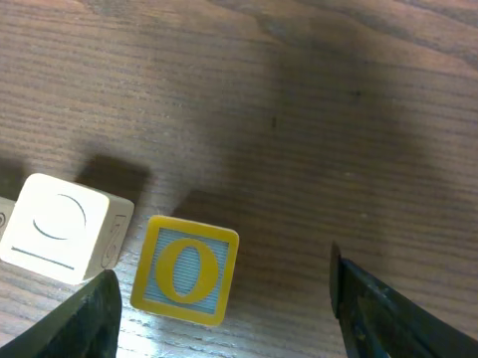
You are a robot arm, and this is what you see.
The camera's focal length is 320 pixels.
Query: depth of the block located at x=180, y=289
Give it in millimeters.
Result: 99 millimeters from the camera.
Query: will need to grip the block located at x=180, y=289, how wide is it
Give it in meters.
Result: roughly 0.029 meters
